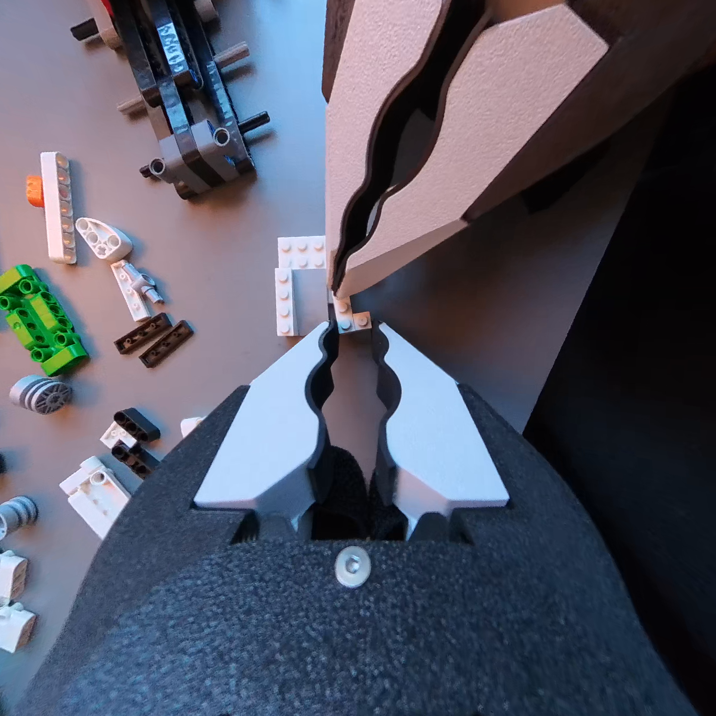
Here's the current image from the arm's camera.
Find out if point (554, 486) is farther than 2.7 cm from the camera yes
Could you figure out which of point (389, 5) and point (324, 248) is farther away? point (324, 248)
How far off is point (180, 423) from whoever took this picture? 16.4 cm
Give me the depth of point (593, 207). 14.2 cm
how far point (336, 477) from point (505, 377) 10.0 cm
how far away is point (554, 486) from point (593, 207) 14.3 cm
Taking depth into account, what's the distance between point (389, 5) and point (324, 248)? 8.6 cm
